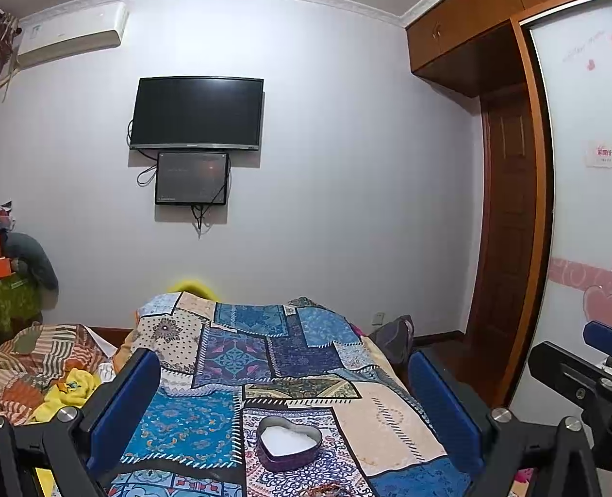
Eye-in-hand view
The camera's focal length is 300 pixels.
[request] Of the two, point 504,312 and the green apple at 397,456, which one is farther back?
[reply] I can't spot any green apple.
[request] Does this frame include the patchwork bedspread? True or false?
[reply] True
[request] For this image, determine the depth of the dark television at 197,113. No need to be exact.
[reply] The dark television at 197,113 sits 5 feet from the camera.
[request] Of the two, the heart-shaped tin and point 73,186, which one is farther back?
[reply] Comparing how far the heart-shaped tin and point 73,186 are from the camera, the farther is point 73,186.
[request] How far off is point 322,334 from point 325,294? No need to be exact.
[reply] The distance of point 325,294 from point 322,334 is about 3 feet.
